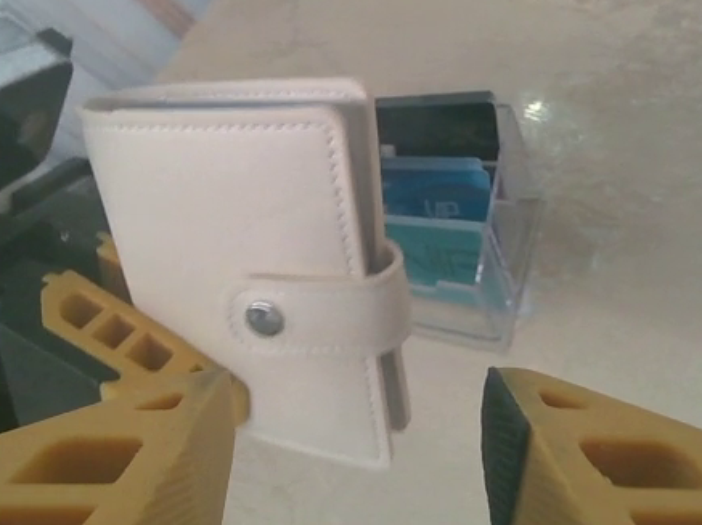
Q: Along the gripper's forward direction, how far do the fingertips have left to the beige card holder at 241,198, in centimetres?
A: around 6.2 centimetres
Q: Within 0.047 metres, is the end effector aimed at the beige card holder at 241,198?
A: yes
